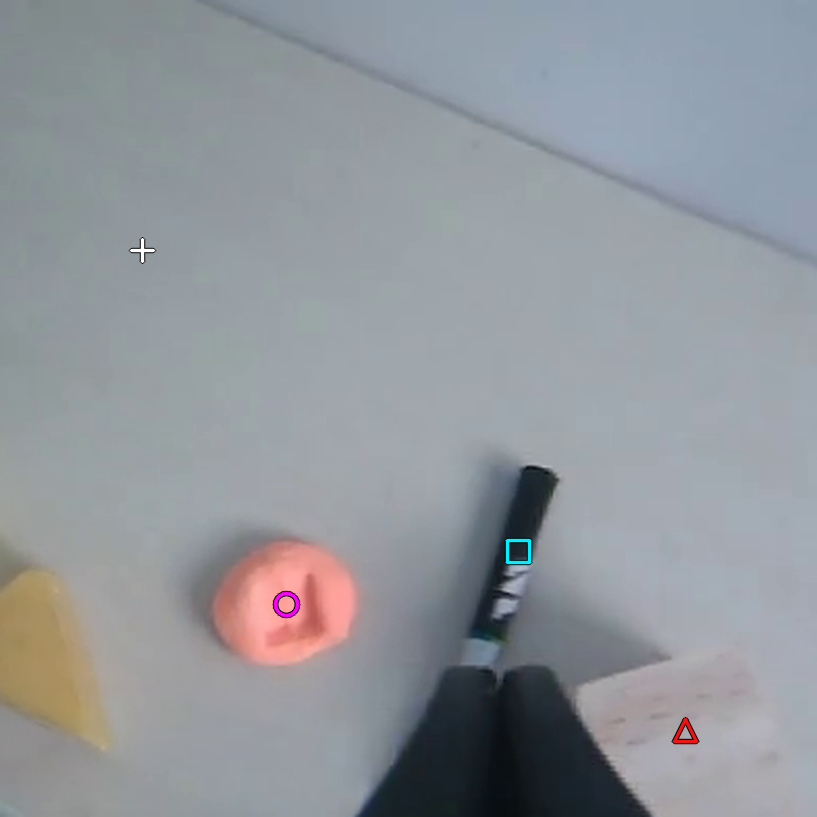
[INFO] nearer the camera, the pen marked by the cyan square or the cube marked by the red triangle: The cube.
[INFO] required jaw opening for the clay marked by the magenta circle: 2.3 inches.
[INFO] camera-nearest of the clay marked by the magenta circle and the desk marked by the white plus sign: The clay.
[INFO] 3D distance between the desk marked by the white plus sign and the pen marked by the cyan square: 8.8 inches.
